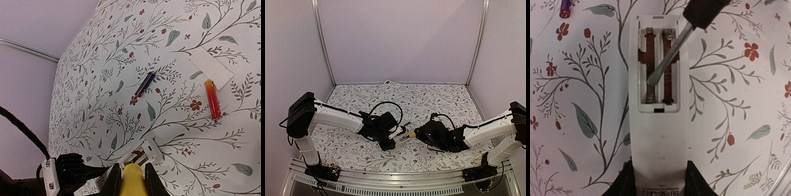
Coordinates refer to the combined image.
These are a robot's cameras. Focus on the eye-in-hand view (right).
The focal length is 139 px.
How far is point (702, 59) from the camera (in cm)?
9.8
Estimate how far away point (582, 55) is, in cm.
9.6
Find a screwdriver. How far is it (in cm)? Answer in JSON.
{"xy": [666, 57], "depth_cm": 7.8}
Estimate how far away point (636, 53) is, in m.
0.08
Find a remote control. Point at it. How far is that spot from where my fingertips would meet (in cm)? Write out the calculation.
Where the fingertips would meet: pixel (659, 166), depth ≈ 9.4 cm
Remote control: pixel (658, 139), depth ≈ 7.8 cm
Forward = object depth - fingertip depth = 7.8 - 9.4 = -1.6 cm
Right of the fingertips ≈ -0.1 cm
Down from the fingertips ≈ -2.7 cm
Total distance = √(forward² + right² + down²) = √((-1.6)² + (-0.1)² + (-2.7)²) = 3.1 cm
